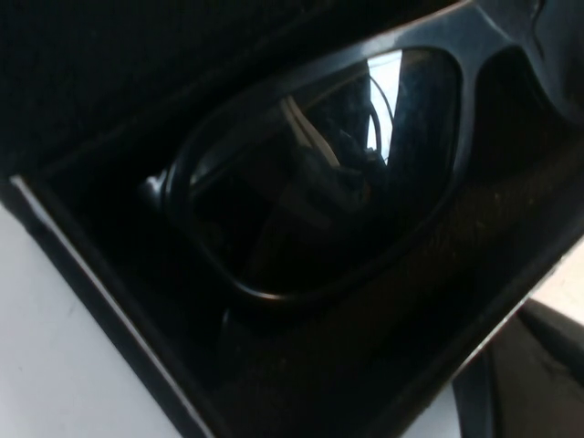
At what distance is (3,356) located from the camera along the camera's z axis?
7.6cm

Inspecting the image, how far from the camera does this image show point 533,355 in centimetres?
8.4

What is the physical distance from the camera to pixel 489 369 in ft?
0.27

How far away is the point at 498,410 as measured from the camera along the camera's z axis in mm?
77

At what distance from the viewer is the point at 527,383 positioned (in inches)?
3.13

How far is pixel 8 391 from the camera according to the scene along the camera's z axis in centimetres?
7.5

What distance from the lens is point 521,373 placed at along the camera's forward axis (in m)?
0.08

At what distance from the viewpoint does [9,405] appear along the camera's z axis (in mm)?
75
